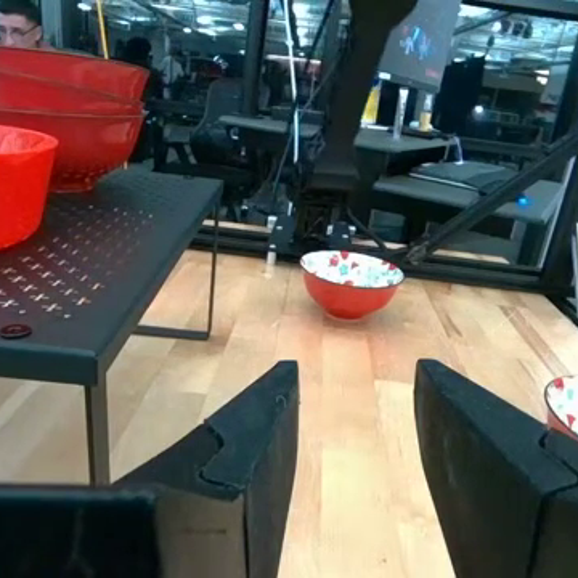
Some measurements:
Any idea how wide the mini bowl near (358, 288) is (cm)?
I'd say 10.0 cm.

